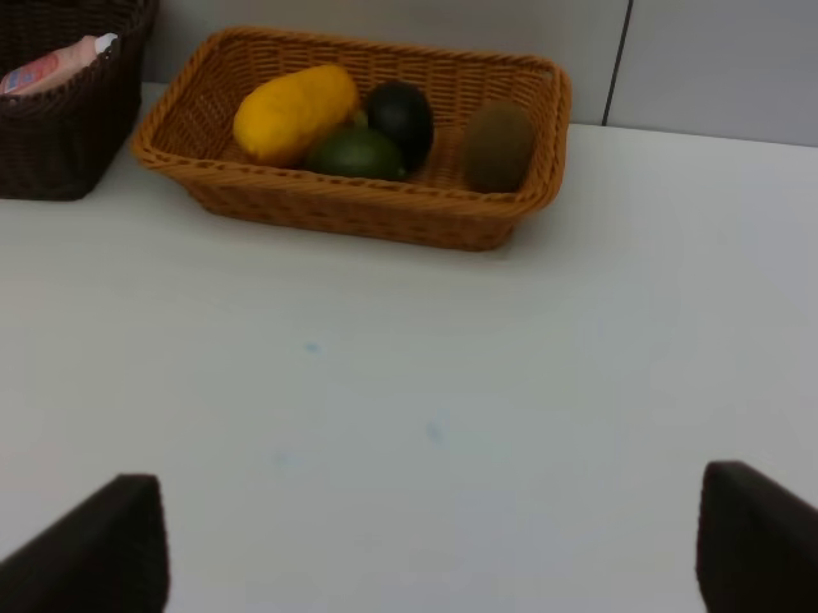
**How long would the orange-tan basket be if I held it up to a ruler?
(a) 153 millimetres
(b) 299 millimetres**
b

